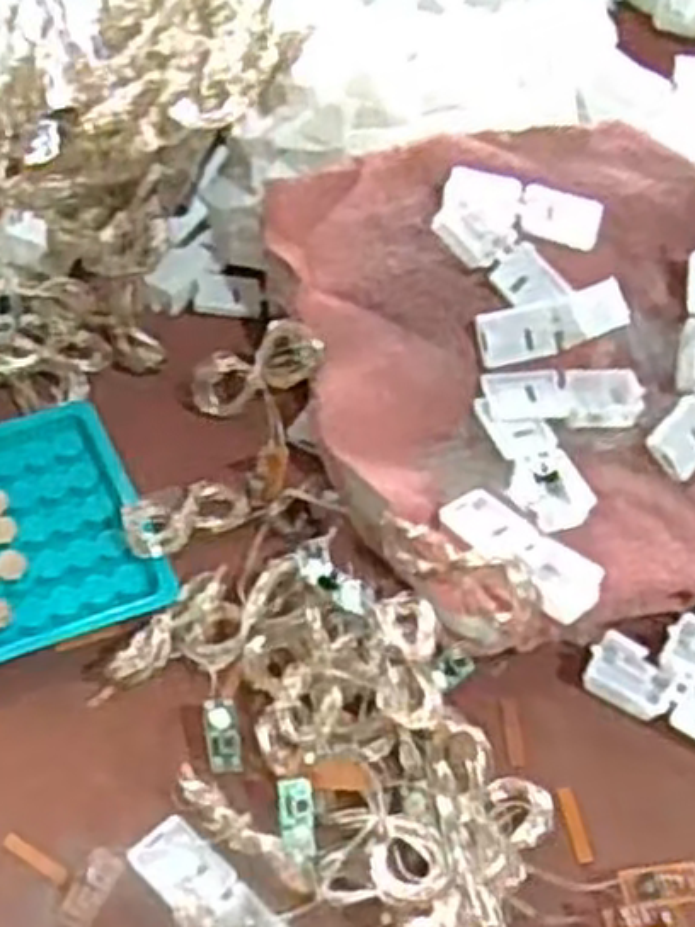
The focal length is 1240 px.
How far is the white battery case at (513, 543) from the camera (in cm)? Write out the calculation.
Edge pixels: (442, 506), (594, 607)
Physical size ≈ 5.9 cm
Apparent size = √((594 - 442)² + (607 - 506)²) = 182 px
Distance from the camera = focal length × physical size / apparent size = 1240 × 5.9 / 182 = 40.2 cm
